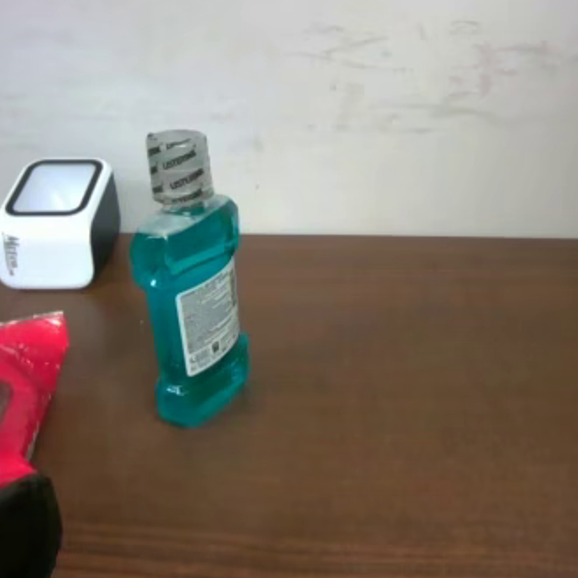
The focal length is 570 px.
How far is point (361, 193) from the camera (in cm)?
61.0
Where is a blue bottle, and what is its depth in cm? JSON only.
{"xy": [186, 239], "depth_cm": 30.1}
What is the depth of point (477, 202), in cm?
61.1
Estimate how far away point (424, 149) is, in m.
0.584
